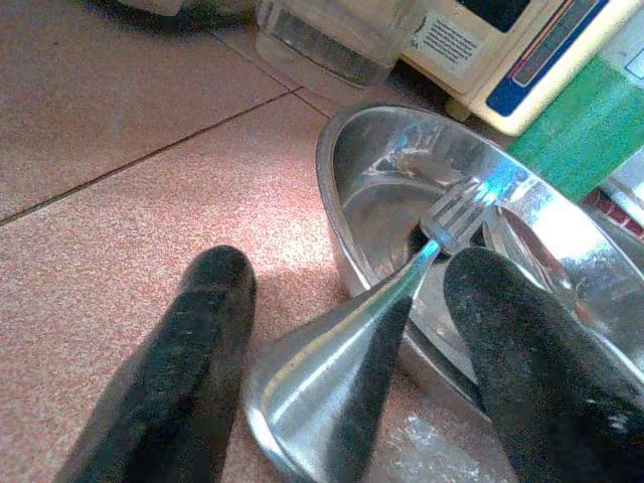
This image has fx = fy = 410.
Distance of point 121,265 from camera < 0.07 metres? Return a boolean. False
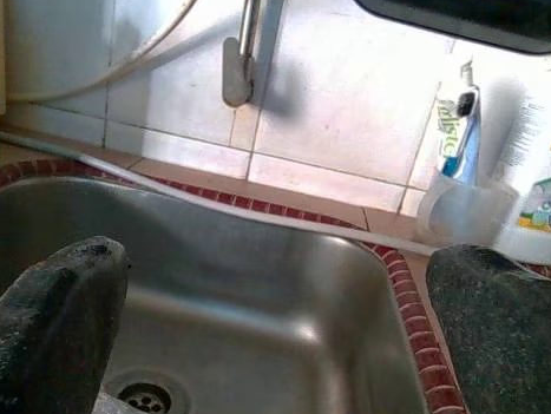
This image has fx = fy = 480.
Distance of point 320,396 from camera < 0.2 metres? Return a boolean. False
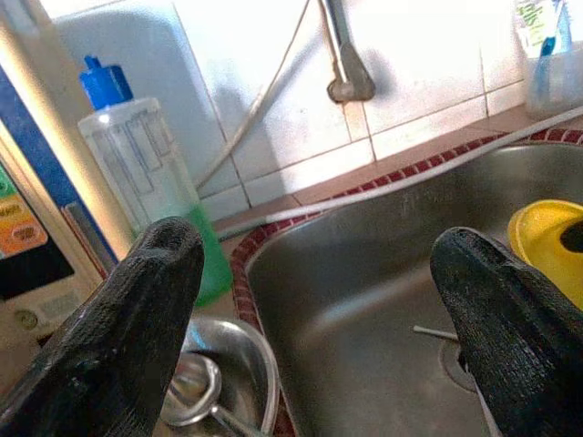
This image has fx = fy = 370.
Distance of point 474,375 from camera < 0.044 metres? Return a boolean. False
